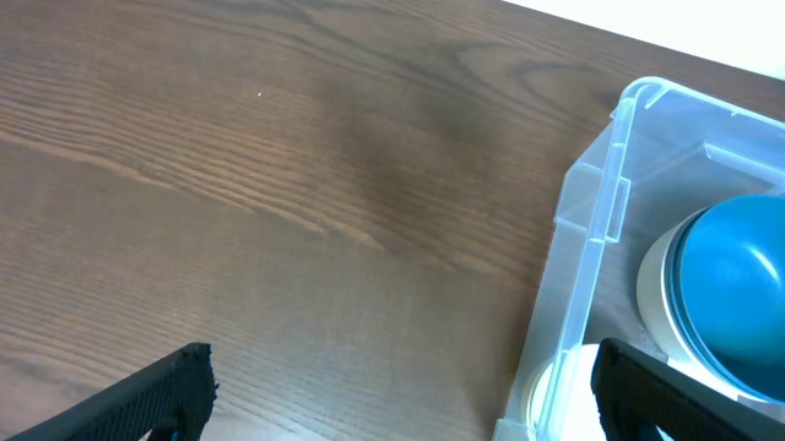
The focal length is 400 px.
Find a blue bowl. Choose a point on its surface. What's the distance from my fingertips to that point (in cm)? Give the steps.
Where the fingertips would meet: pixel (391, 362), depth ~ 9.5 cm
Blue bowl: pixel (729, 262), depth ~ 38.0 cm
Ahead = object depth - fingertip depth = 38.0 - 9.5 = 28.5 cm
Right of the fingertips ~ 32.3 cm
Down from the fingertips ~ 0.6 cm
Distance = sqrt(ahead**2 + right**2 + down**2) = sqrt(28.5**2 + 32.3**2 + 0.6**2) = 43.1 cm
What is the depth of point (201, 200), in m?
0.397
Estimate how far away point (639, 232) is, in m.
0.421
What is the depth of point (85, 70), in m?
0.426
